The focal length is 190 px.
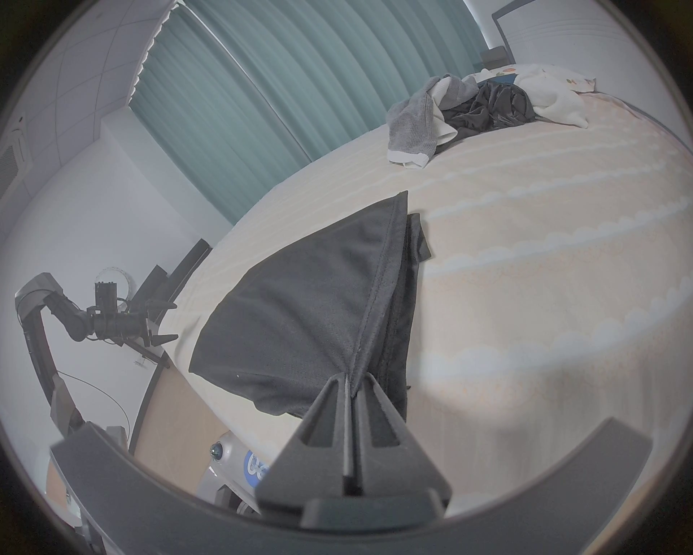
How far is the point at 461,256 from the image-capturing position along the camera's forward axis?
13.4 cm

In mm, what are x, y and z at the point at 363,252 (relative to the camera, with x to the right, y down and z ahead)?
(15, -22, 161)

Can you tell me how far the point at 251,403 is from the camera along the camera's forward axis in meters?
0.142

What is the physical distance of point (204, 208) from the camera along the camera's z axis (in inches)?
81.17

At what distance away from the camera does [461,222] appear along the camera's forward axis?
0.154 meters

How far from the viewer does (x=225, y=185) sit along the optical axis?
189.8 cm

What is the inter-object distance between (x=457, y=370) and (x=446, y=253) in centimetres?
9.3

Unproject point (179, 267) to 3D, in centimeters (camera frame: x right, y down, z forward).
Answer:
(-200.1, -12.0, 179.2)

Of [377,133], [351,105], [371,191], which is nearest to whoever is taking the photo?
[371,191]

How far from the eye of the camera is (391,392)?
9.2 cm

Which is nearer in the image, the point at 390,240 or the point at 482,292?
the point at 482,292

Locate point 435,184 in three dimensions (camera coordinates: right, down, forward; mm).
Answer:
(118, -123, 217)

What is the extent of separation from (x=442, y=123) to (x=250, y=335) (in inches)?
17.01

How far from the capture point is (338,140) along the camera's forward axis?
137.0 cm

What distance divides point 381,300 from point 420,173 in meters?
0.242

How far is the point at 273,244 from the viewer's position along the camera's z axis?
395 millimetres

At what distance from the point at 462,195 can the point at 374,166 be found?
27.7cm

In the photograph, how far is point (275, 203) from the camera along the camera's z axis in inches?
30.29

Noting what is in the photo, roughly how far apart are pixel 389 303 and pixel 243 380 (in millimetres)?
146

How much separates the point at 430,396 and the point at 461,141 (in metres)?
0.406

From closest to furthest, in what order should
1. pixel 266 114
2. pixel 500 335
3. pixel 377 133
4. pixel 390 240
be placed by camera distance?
pixel 500 335 → pixel 390 240 → pixel 377 133 → pixel 266 114

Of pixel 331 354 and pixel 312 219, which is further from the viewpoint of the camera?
pixel 312 219

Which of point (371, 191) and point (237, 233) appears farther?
point (237, 233)
